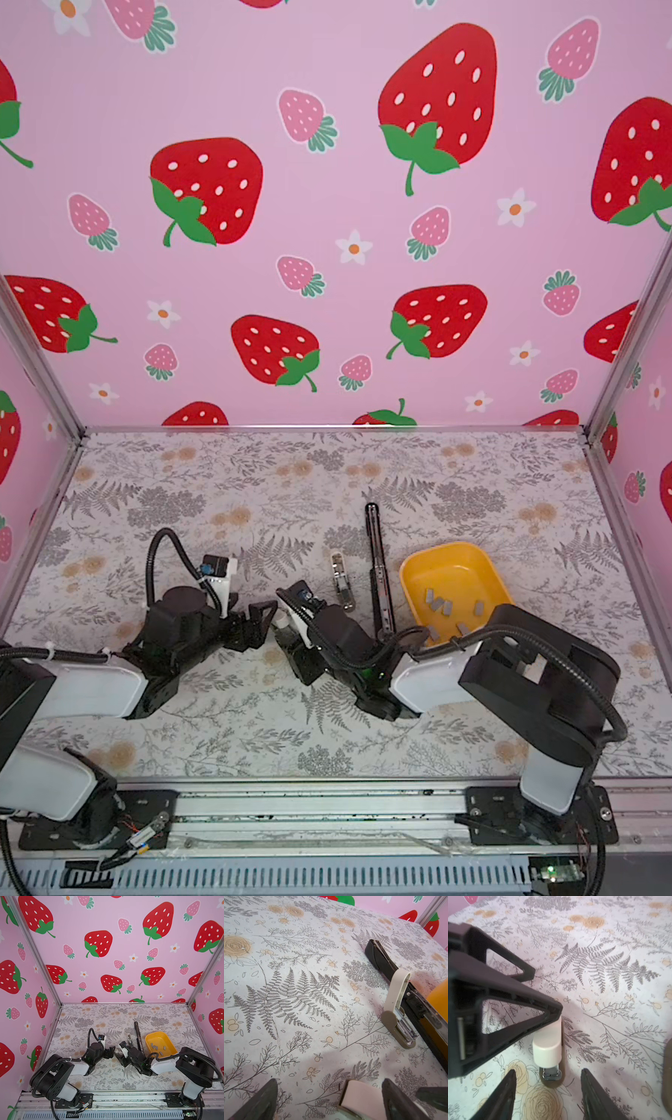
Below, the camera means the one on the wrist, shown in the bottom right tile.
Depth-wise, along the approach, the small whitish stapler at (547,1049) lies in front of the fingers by 0.016m.
